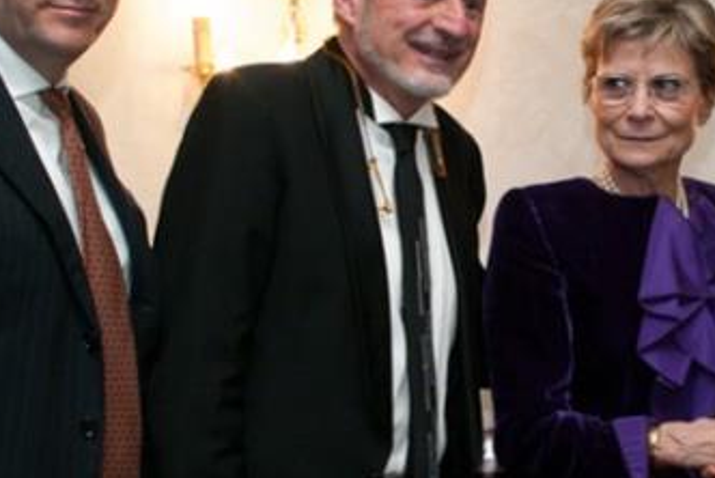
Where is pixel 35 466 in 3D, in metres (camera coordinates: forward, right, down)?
(2.16, -0.41, 0.29)

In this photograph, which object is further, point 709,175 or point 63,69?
point 709,175

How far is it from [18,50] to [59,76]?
8cm

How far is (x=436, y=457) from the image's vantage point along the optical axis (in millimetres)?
2369

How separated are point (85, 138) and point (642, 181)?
819 mm

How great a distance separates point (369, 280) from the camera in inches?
91.9

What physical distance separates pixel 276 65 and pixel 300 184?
199mm

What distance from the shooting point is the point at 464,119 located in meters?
3.78

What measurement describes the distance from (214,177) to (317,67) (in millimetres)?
257

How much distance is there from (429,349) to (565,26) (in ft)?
5.18

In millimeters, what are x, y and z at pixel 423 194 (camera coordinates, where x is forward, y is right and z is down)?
(2470, 97, -65)

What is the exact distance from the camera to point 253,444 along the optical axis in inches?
91.4

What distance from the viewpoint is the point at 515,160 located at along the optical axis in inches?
149

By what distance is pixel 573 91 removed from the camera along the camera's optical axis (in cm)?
378

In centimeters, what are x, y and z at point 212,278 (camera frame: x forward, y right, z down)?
(227, -19, 5)

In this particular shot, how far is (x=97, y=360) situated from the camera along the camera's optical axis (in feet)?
7.26

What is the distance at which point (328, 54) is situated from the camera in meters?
2.49

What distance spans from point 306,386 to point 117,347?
261 mm

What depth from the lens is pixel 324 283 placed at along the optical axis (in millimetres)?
2328

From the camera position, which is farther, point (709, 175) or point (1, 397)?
point (709, 175)
